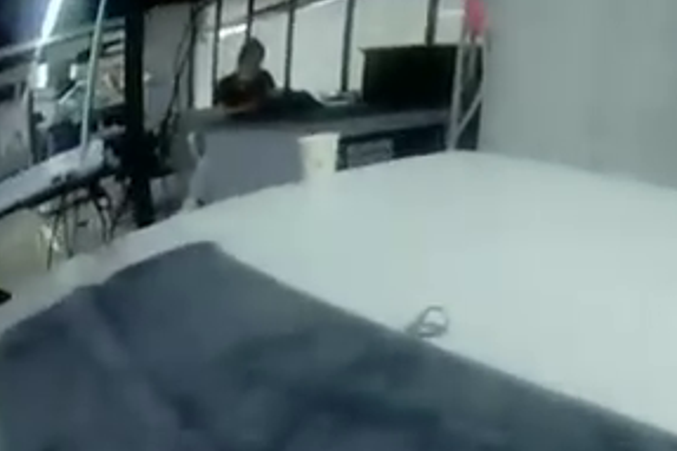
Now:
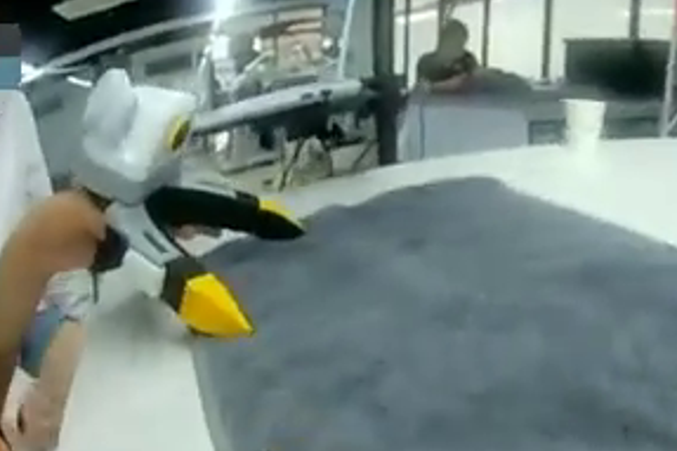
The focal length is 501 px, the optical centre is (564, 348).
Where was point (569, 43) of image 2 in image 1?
[367, 53]
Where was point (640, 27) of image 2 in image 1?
[436, 31]
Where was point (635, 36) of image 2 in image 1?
[430, 42]
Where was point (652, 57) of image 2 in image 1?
[443, 64]
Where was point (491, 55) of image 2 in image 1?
[294, 68]
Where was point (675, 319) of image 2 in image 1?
[279, 395]
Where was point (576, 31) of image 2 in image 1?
[374, 40]
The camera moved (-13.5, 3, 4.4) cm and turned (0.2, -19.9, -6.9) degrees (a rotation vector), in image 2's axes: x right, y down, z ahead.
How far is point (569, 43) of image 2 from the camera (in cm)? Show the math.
Same point in image 1: (367, 53)
Lens distortion: too large to triangulate
Depth ~ 376.5 cm
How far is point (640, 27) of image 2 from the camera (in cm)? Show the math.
Same point in image 1: (436, 31)
Lens distortion: too large to triangulate
Depth ~ 337.1 cm
